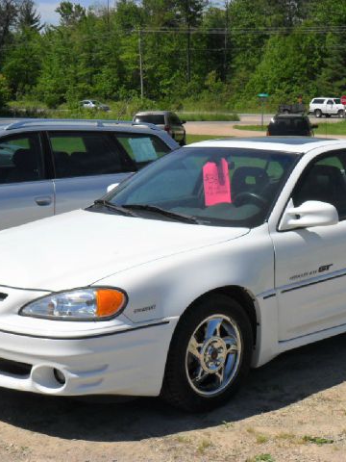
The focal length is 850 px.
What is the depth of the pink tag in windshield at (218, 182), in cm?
552.3
